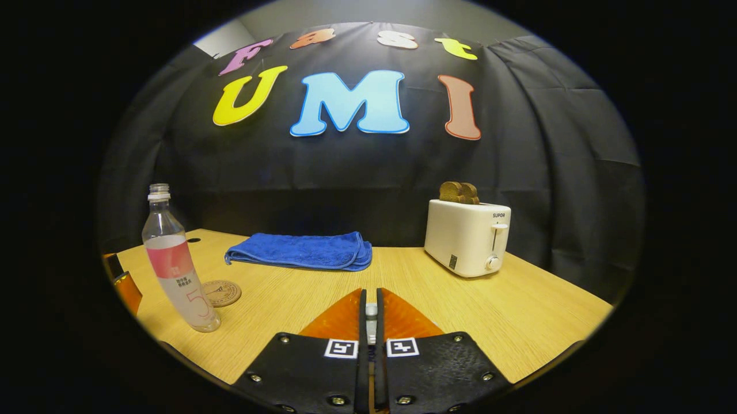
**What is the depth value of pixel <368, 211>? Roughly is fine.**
51 centimetres

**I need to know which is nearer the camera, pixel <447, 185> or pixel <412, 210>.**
Pixel <447, 185>

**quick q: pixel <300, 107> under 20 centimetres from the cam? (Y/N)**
N

